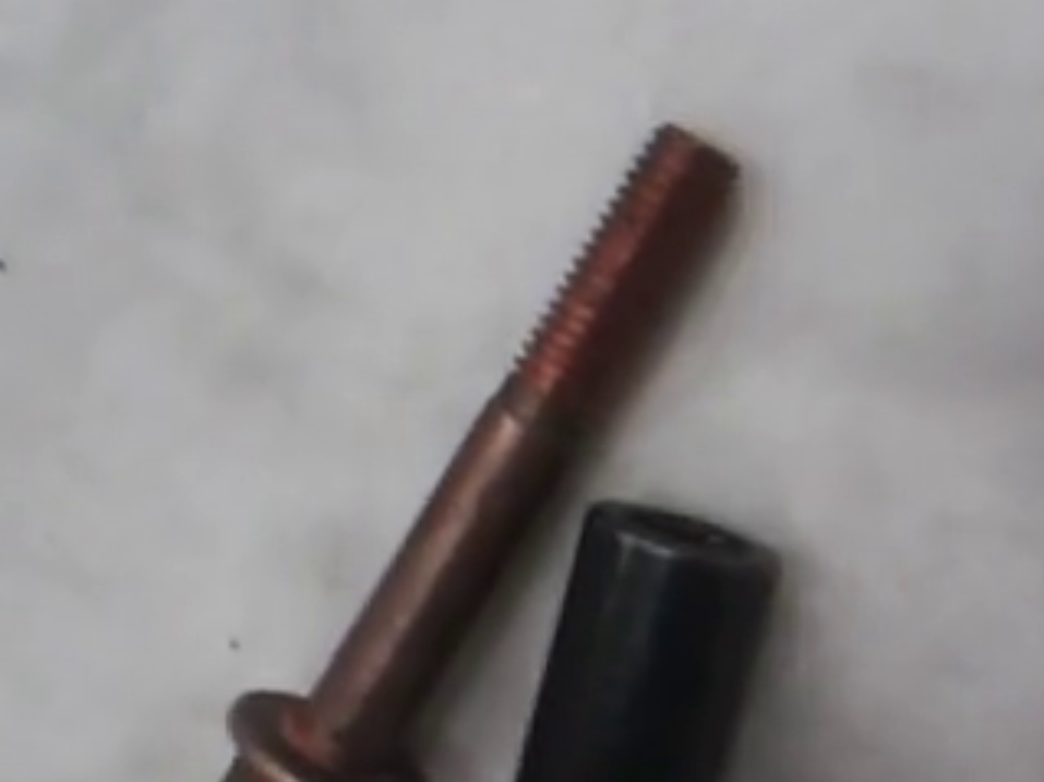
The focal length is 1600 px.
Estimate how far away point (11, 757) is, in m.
0.17
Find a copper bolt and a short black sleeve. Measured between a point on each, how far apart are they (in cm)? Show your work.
Copper bolt: pixel (489, 505), depth ≈ 14.2 cm
Short black sleeve: pixel (639, 711), depth ≈ 13.6 cm
Offset across the image ≈ 2.2 cm
Depth offset = 14.2 − 13.6 = 0.6 cm
Total distance = √(offset across the image² + depth offset²) = √(2.2² + 0.6²) = 2.3 cm
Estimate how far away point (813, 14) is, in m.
0.14
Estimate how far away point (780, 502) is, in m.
0.15
